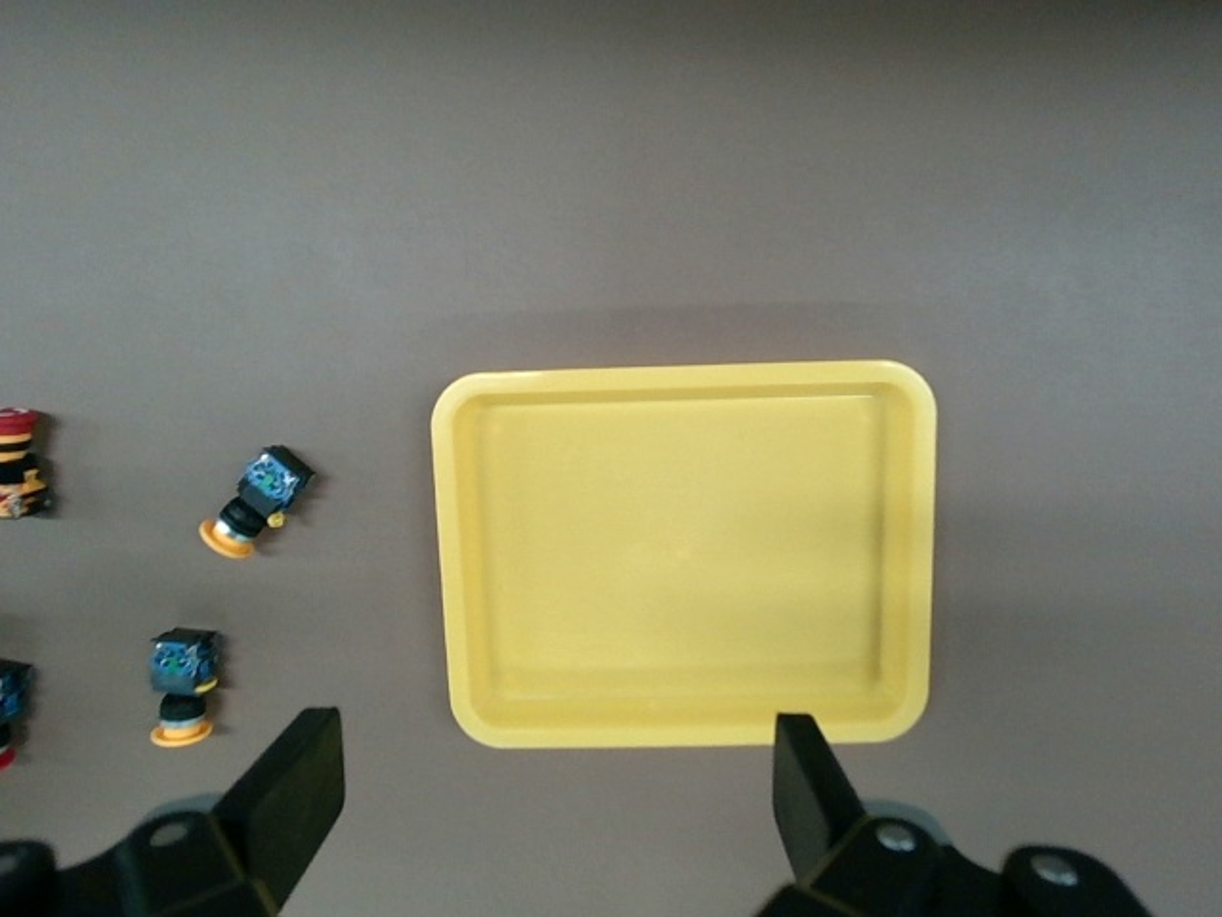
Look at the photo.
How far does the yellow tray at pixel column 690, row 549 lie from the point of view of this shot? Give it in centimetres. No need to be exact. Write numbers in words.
Fifty-three centimetres.
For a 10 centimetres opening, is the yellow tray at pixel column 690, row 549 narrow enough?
Nope.
